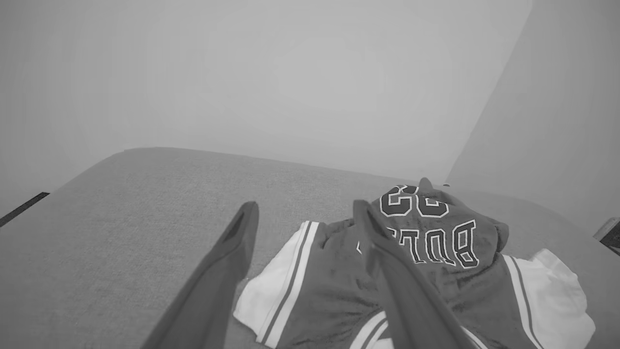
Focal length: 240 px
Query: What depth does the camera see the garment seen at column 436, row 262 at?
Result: Approx. 27.7cm
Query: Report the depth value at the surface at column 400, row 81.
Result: Approx. 63.8cm
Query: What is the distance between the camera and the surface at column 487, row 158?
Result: Approx. 77.9cm
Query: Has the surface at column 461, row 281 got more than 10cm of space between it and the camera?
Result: Yep
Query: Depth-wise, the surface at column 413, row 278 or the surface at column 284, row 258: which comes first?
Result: The surface at column 413, row 278
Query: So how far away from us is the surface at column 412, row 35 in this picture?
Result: Approx. 58.5cm
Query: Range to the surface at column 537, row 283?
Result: Approx. 27.3cm
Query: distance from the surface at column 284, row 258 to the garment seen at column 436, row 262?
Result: Approx. 17.9cm
